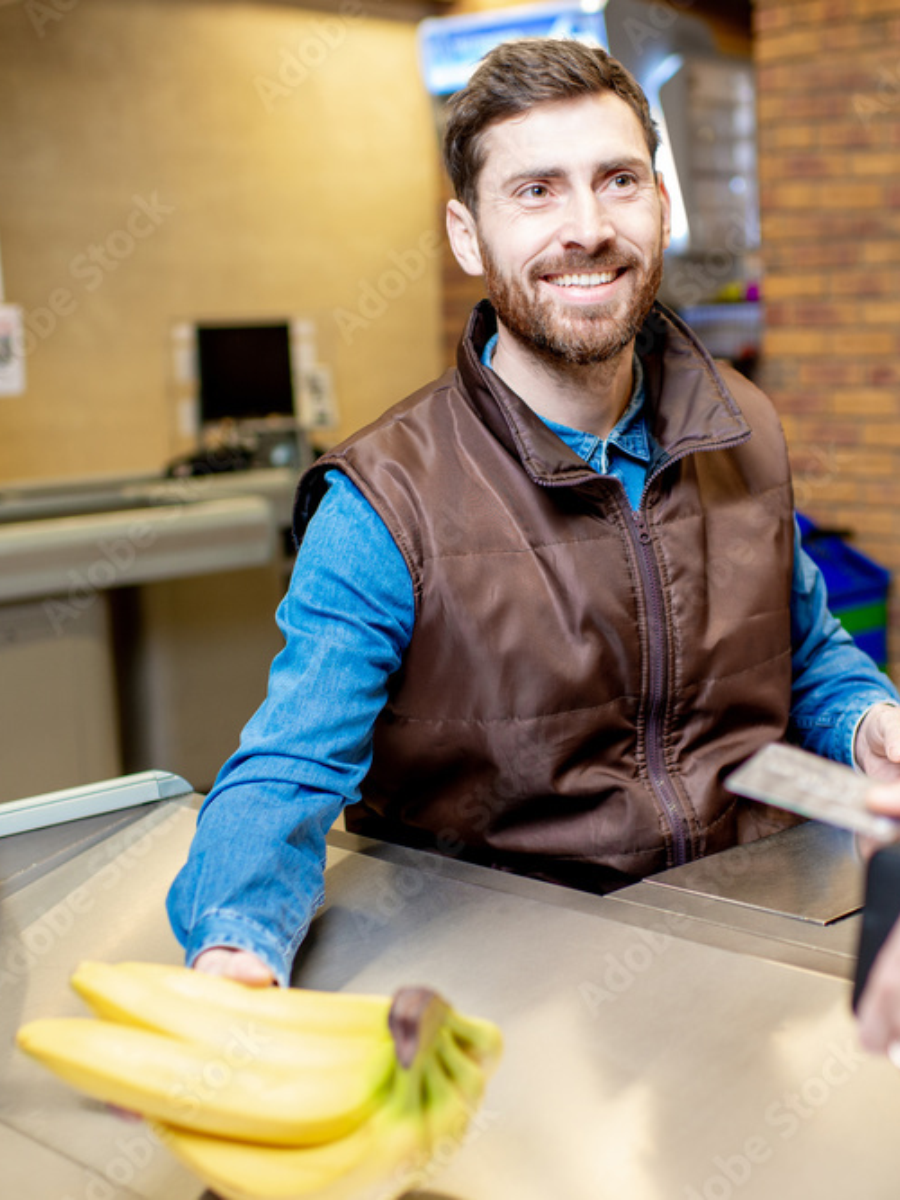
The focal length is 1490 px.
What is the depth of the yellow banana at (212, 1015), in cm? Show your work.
Edge pixels: (77, 995), (392, 1041)
True span ≈ 19.7 cm
Span in the image = √((392 − 77)² + (1041 − 995)²) = 318 px
Distance = focal length × true span ÷ span in the image = 1490 × 19.7 ÷ 318 = 92.3 cm
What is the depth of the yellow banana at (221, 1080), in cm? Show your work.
Edge pixels: (15, 1040), (390, 1076)
True span ≈ 21.7 cm
Span in the image = √((390 − 15)² + (1076 − 1040)²) = 377 px
Distance = focal length × true span ÷ span in the image = 1490 × 21.7 ÷ 377 = 85.8 cm
